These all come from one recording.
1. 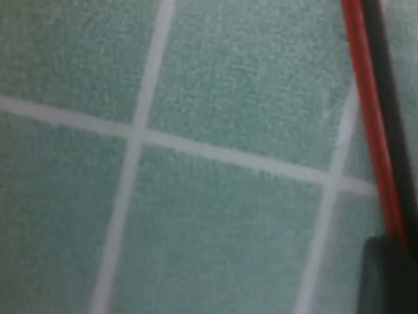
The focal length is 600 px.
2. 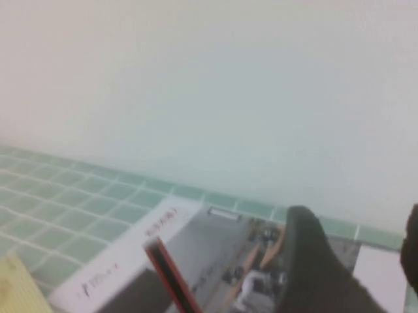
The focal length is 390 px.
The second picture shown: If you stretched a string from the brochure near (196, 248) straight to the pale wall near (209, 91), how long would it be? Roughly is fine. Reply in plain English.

The direct distance between the brochure near (196, 248) and the pale wall near (209, 91) works out to 0.18m.

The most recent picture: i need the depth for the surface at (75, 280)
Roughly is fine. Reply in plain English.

In camera coordinates, the surface at (75, 280) has a depth of 0.40m.

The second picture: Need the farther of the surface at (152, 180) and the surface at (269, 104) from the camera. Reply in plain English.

Comparing the surface at (152, 180) with the surface at (269, 104), the object at greater depth is the surface at (152, 180).

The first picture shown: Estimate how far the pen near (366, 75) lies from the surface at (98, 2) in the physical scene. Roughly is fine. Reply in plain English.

The estimated distance from the pen near (366, 75) to the surface at (98, 2) is 0.05m.

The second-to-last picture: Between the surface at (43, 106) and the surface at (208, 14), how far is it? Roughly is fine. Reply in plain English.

The distance from the surface at (208, 14) to the surface at (43, 106) is 0.04m.

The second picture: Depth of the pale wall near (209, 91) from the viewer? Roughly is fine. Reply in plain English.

The range from the camera to the pale wall near (209, 91) is 0.46m.

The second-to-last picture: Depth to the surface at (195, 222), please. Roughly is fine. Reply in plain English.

The surface at (195, 222) lies at roughly 0.12m from the camera.

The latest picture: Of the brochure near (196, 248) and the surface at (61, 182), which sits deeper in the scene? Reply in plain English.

Comparing the brochure near (196, 248) with the surface at (61, 182), the object at greater depth is the surface at (61, 182).

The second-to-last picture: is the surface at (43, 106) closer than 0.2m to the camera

yes

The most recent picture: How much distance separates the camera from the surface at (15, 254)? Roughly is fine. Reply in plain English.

The camera depth at the surface at (15, 254) is 0.44m.

